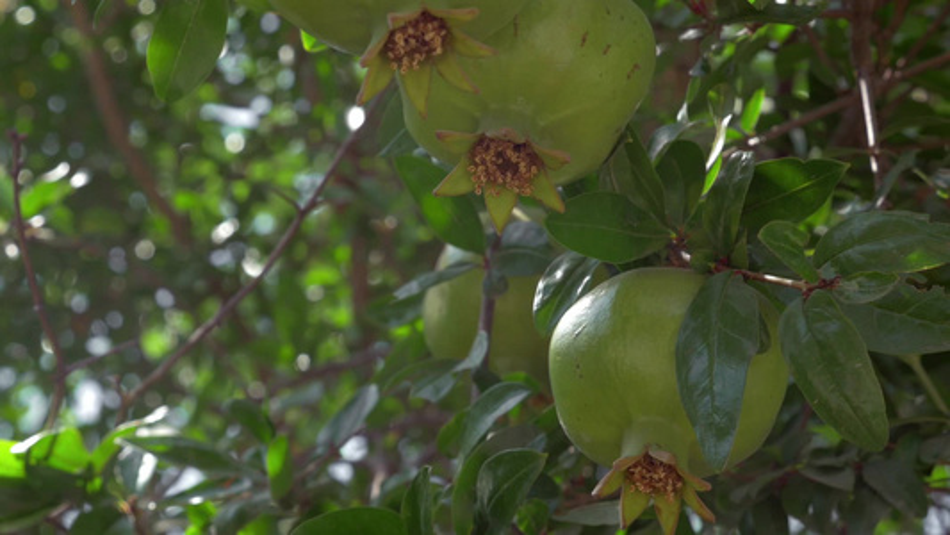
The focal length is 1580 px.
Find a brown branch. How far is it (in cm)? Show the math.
Location: (253, 280)
Endpoints: (122, 419), (378, 98)
Size in the image = √((378 - 122)² + (419 - 98)²) = 411 px
Physical size ≈ 20.9 cm
Depth = focal length × physical size / size in the image = 1580 × 20.9 / 411 = 80.3 cm
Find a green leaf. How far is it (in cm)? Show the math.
Location: (717, 361)
Endpoints: (710, 464), (726, 271)
Size in the image = √((726 - 710)² + (464 - 271)²) = 194 px
Physical size ≈ 6.3 cm
Depth = focal length × physical size / size in the image = 1580 × 6.3 / 194 = 51.3 cm
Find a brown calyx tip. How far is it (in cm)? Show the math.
Location: (503, 166)
Endpoints: (469, 159), (539, 172)
Size in the image = √((539 - 469)² + (172 - 159)²) = 71 px
Physical size ≈ 2.4 cm
Depth = focal length × physical size / size in the image = 1580 × 2.4 / 71 = 53.4 cm
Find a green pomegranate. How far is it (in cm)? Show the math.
Location: (464, 314)
Endpoints: (432, 288), (546, 361)
Size in the image = √((546 - 432)² + (361 - 288)²) = 135 px
Physical size ≈ 6.0 cm
Depth = focal length × physical size / size in the image = 1580 × 6.0 / 135 = 70.2 cm
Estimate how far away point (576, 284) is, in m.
0.594
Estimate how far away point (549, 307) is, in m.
0.593
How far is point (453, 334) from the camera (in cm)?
70.9
